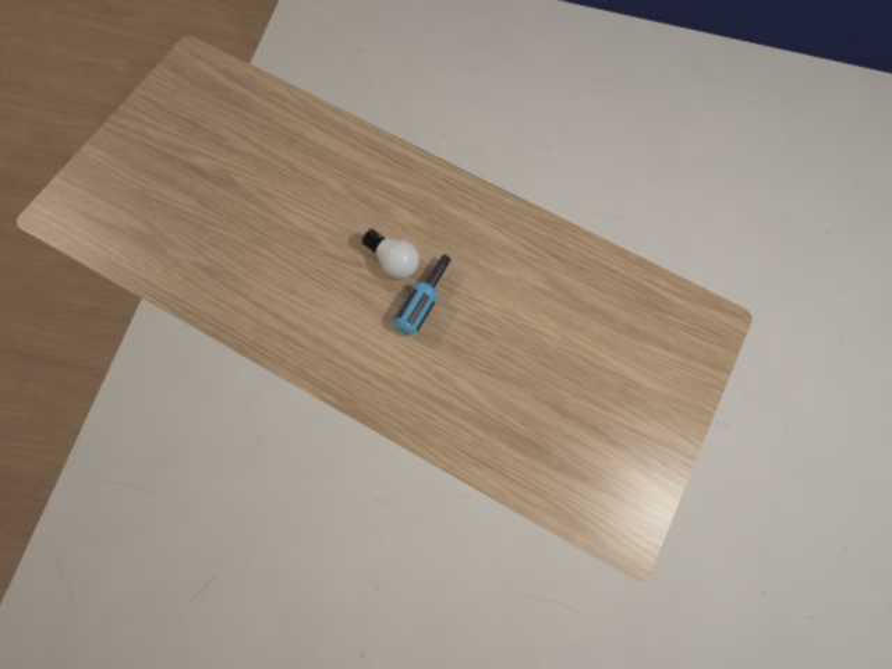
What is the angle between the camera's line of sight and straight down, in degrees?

18

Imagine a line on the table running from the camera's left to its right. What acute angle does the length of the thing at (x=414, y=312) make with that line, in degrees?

61

